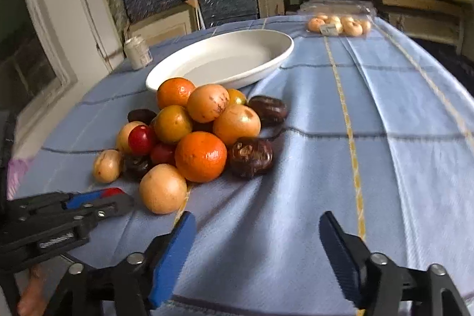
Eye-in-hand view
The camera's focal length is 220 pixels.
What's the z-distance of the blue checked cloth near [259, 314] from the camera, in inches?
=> 4.4 inches
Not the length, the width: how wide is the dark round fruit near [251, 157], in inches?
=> 1.5 inches
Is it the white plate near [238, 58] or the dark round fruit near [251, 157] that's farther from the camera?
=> the white plate
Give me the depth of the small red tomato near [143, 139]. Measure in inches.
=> 7.7 inches
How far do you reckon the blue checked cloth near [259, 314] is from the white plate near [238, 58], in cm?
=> 38.5 centimetres
